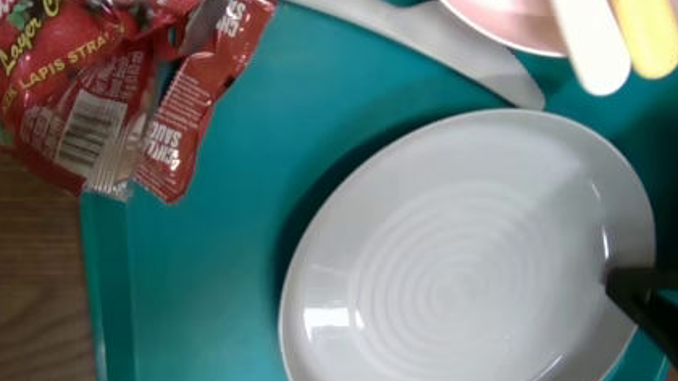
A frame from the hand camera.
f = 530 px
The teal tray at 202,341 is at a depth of 24 cm.
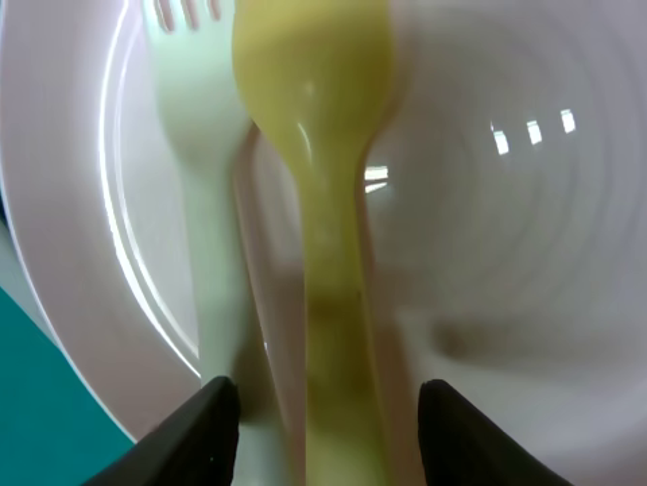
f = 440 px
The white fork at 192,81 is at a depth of 10 cm.
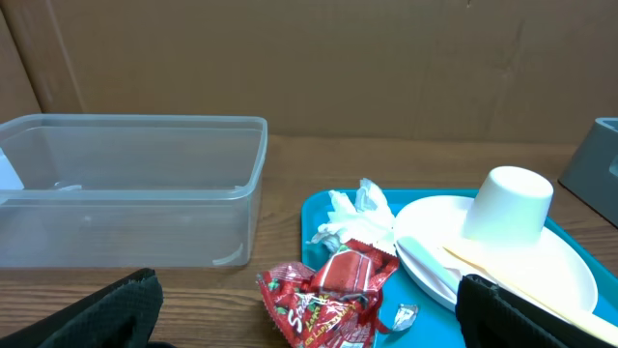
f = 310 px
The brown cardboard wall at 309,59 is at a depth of 55 cm.
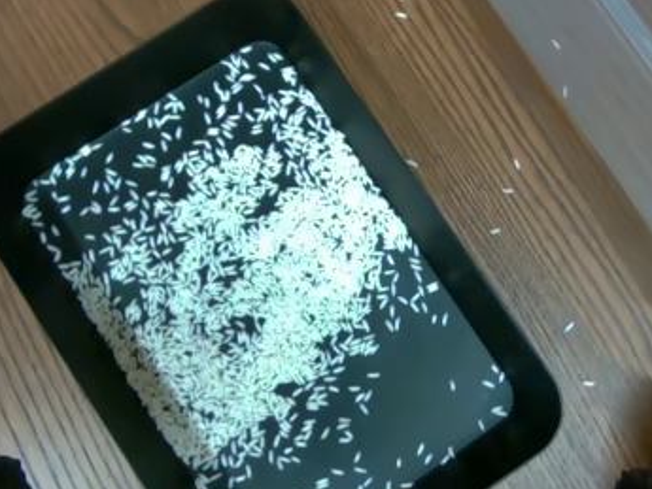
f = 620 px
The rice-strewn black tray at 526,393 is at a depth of 32 cm.
